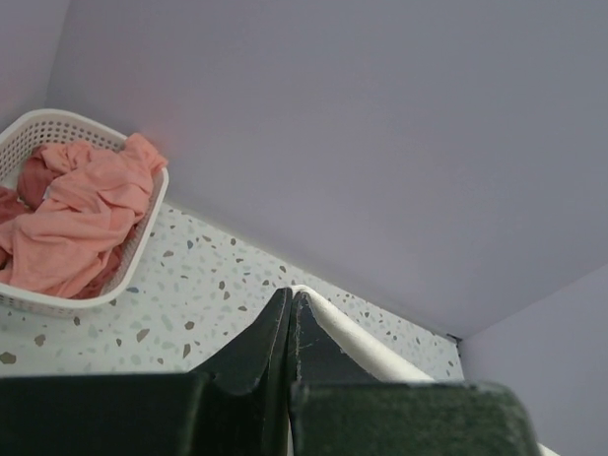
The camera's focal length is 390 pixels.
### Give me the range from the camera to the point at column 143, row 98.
Approximately 0.678 m

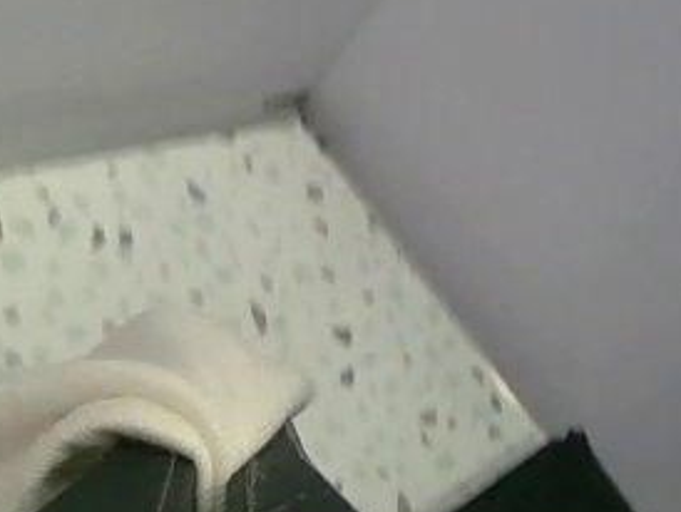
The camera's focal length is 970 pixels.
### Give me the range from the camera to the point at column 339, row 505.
Approximately 0.094 m

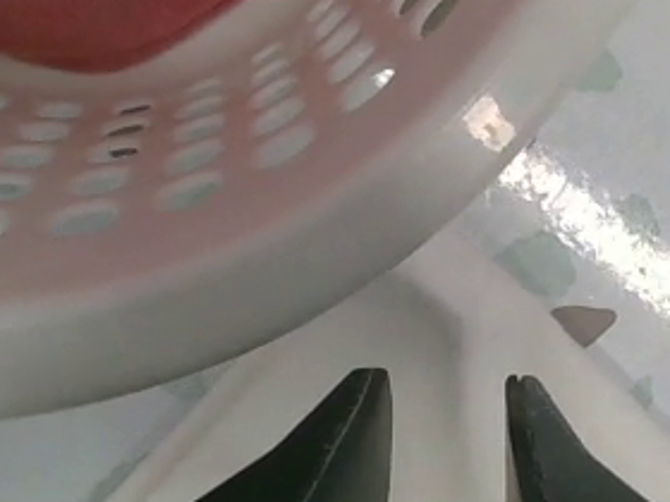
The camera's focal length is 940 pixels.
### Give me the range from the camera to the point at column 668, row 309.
Approximately 0.188 m

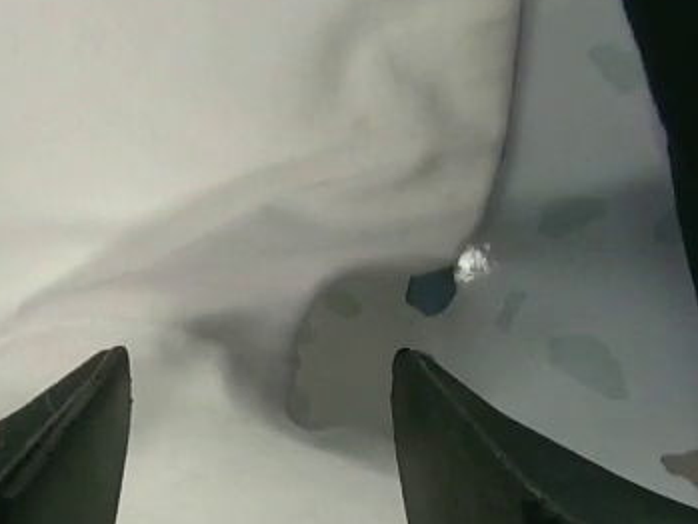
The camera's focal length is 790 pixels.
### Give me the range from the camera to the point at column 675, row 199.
Approximately 0.157 m

